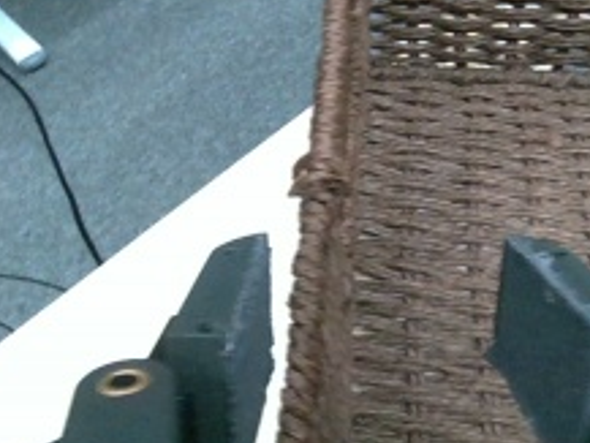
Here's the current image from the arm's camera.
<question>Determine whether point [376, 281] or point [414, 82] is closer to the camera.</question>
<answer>point [376, 281]</answer>
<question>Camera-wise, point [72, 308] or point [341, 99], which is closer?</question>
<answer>point [341, 99]</answer>
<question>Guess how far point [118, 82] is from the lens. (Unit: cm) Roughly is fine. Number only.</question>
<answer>142</answer>
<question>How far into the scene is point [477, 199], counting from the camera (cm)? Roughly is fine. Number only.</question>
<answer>27</answer>
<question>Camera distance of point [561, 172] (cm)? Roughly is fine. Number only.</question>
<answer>28</answer>
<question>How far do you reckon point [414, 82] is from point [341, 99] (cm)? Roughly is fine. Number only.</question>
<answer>16</answer>
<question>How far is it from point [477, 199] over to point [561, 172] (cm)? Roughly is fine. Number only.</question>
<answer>4</answer>
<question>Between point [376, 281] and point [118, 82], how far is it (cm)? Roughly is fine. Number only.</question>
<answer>129</answer>
